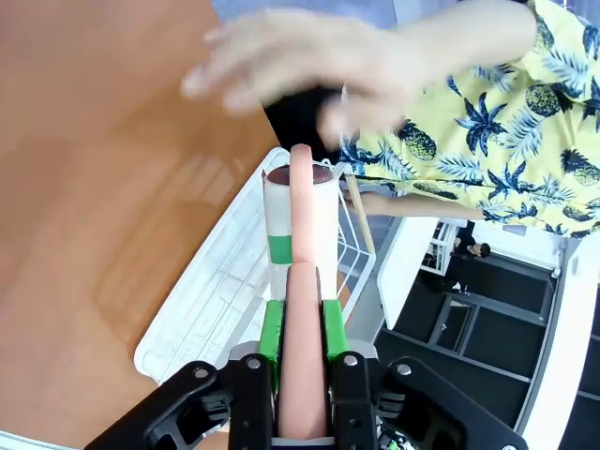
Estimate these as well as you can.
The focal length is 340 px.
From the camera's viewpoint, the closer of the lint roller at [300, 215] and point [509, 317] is the lint roller at [300, 215].
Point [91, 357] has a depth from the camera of 0.35 m.
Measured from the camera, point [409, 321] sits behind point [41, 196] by 4.68 m.
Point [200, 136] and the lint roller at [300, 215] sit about 0.32 m from each other.
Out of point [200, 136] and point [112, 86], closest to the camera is point [112, 86].
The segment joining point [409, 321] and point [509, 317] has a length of 1.66 m.
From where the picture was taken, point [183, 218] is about 0.44 m away.
